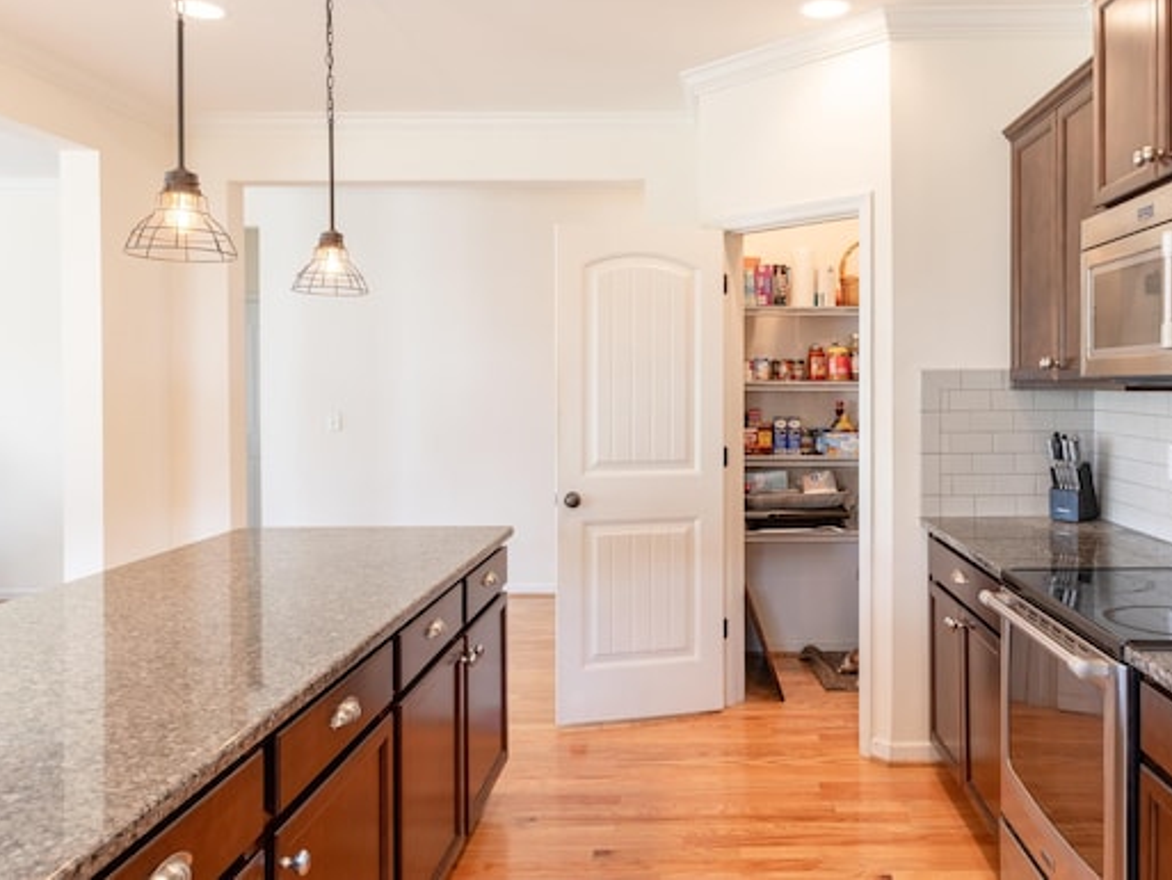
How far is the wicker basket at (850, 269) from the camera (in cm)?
412.3
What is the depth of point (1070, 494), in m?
2.83
